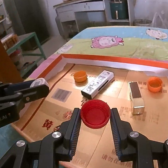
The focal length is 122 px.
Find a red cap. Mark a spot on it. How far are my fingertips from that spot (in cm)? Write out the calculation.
Where the fingertips would meet: at (97, 113), depth ~ 12.9 cm
Red cap: at (95, 116), depth ~ 11.7 cm
Ahead = object depth - fingertip depth = 11.7 - 12.9 = -1.2 cm
Right of the fingertips ~ -0.2 cm
Down from the fingertips ~ -0.1 cm
Total distance = sqrt(ahead**2 + right**2 + down**2) = sqrt((-1.2)**2 + (-0.2)**2 + (-0.1)**2) = 1.2 cm
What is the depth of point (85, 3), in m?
1.433
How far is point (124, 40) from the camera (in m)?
0.395
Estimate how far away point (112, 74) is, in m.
0.255
